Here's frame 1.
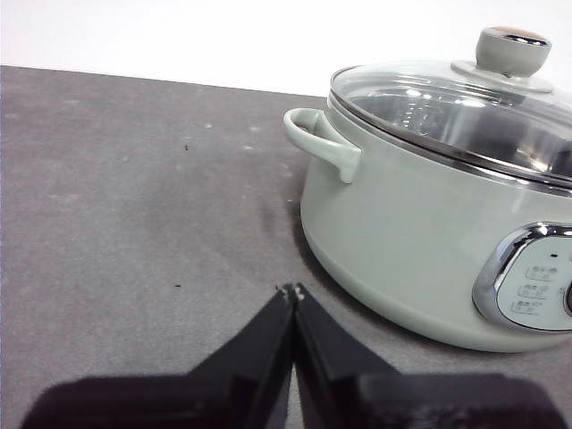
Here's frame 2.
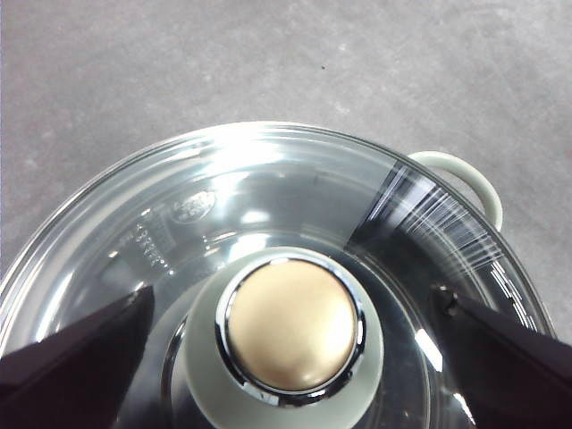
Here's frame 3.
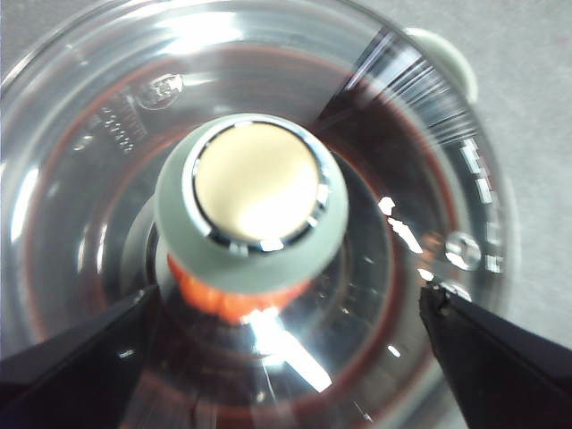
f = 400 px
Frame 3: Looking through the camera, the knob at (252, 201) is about 13.2cm away.
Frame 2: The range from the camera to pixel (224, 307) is 12.7cm.
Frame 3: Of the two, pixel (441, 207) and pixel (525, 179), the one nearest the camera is pixel (441, 207).
